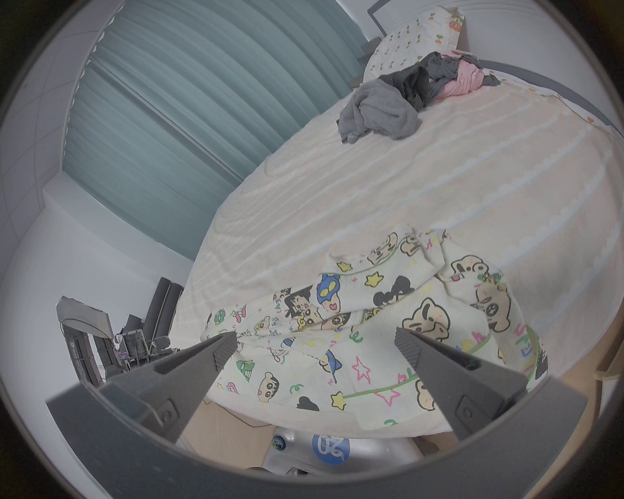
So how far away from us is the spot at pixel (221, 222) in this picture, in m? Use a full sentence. From the lens, the spot at pixel (221, 222) is about 1.050 meters away.
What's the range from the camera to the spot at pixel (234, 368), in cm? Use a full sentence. The range from the camera to the spot at pixel (234, 368) is 26.3 centimeters.
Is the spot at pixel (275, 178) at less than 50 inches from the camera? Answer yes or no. yes
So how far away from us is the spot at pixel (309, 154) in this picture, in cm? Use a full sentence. Relative to the camera, the spot at pixel (309, 154) sits at a depth of 60.3 centimeters.
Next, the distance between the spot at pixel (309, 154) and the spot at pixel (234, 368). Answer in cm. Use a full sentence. Between the spot at pixel (309, 154) and the spot at pixel (234, 368), the distance is 70.5 centimeters.
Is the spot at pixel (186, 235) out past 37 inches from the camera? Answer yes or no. yes
